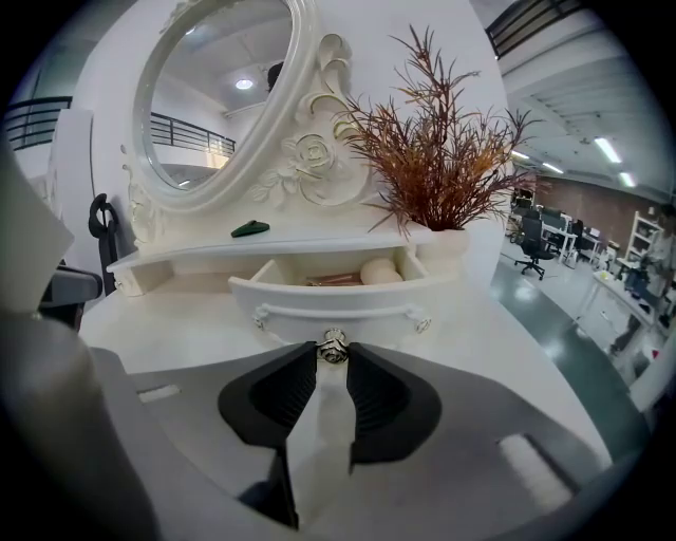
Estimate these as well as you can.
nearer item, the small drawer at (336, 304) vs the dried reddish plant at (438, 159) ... small drawer
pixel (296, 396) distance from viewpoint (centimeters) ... 8
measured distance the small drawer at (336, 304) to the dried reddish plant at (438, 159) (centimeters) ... 18
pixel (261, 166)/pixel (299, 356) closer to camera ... pixel (299, 356)
